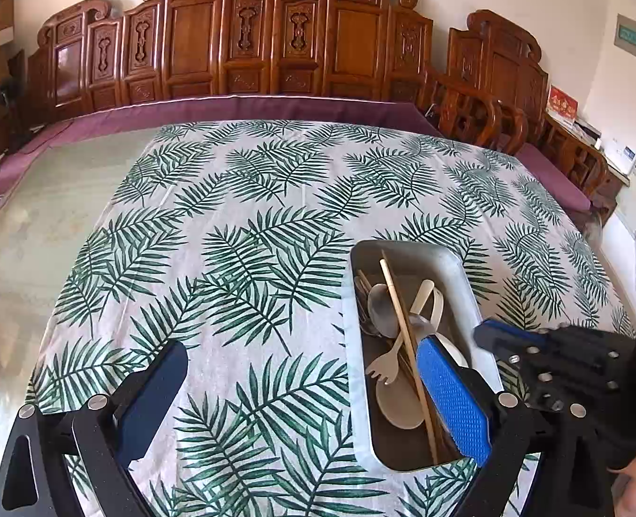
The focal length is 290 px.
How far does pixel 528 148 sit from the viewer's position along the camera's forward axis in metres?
1.117

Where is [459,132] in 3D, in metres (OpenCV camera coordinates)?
(0.514, -0.449, 0.883)

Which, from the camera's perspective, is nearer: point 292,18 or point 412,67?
point 292,18

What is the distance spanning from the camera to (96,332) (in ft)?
0.745

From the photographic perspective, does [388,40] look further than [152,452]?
Yes

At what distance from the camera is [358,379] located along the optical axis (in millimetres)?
198

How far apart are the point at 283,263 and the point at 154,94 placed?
1.218 metres

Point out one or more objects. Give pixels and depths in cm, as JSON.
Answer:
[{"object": "chopstick", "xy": [403, 325], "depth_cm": 23.9}, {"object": "leaf-print cloth", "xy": [256, 202], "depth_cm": 38.7}, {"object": "fork", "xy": [386, 365], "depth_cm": 22.4}, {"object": "spoon", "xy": [381, 306], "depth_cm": 24.9}, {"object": "metal tray", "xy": [464, 278], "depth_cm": 26.7}]

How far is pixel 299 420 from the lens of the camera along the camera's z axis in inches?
8.29

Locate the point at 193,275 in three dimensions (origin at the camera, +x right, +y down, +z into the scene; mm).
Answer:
(-135, 18, 294)

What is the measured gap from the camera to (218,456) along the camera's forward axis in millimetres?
179

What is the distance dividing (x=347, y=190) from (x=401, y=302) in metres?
0.232

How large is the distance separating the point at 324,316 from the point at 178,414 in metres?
0.165

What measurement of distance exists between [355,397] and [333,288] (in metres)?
0.127

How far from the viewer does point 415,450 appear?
18.6 centimetres

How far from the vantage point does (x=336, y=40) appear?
969 millimetres

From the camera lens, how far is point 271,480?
0.567ft

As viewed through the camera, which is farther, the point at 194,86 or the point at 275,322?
the point at 194,86
